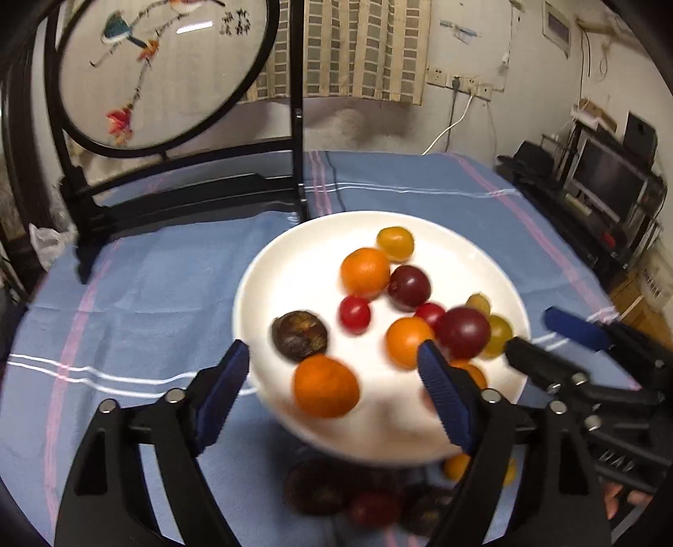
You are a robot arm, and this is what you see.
Q1. camera-to-dark red plum at (463, 333) minus camera-to-point at (467, 437)? Tell me briefly.
A1. 99 mm, approximately.

Q2. camera-to-point at (340, 192) minus camera-to-small red tomato at (356, 314)? Tell me briefly.
A2. 197 mm, approximately.

Q3. camera-to-white plate at (303, 261) minus camera-to-point at (319, 386)? Tell me briefly.
A3. 118 mm, approximately.

Q4. camera-to-black stand at (168, 202) minus camera-to-point at (318, 494)? Tell me briefly.
A4. 176 mm, approximately.

